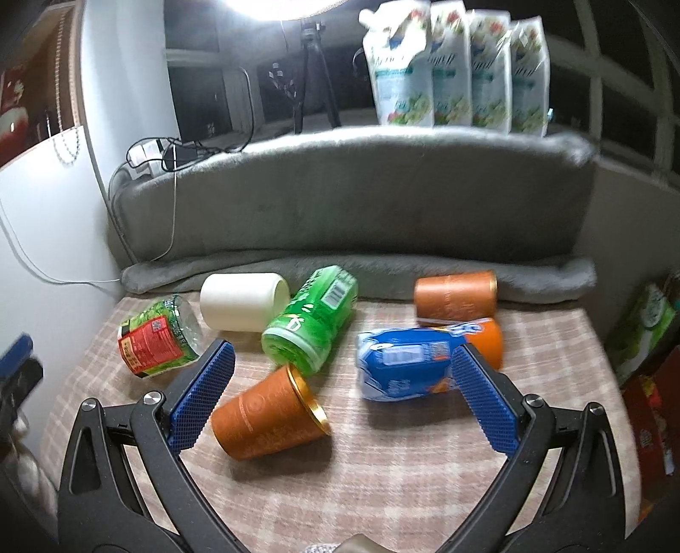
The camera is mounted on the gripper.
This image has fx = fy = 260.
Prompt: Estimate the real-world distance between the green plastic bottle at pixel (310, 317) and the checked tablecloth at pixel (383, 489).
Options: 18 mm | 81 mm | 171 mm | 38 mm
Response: 171 mm

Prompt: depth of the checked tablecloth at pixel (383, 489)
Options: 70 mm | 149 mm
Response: 149 mm

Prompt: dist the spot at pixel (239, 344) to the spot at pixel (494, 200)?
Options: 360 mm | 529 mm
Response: 360 mm

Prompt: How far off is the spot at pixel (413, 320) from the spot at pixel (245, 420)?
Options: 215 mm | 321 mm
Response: 215 mm

